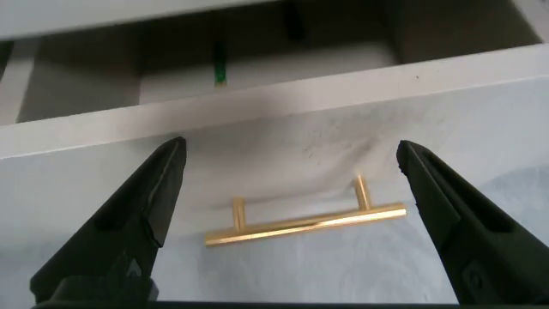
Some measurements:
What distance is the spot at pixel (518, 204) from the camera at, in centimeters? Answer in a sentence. Measured from the camera, the spot at pixel (518, 204) is 63.8 centimeters away.
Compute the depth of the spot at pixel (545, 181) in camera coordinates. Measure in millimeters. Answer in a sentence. Along the camera's viewing axis, the spot at pixel (545, 181) is 656 millimeters out.
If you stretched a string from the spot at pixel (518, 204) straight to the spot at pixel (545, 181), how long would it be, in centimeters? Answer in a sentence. The spot at pixel (518, 204) and the spot at pixel (545, 181) sit about 9.7 centimeters from each other.
